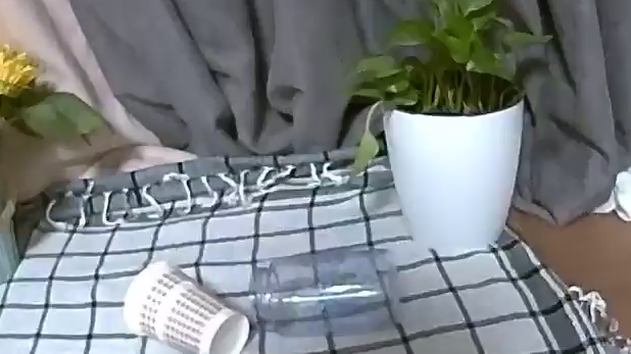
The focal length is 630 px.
With the camera turning leftward, would whatever is at the centre of the current view leave the shot later or earlier than the houndstooth paper cup?

earlier

Suppose you stand behind the camera facing the same way. Which shoulder, right or left, is the houndstooth paper cup farther from?

right

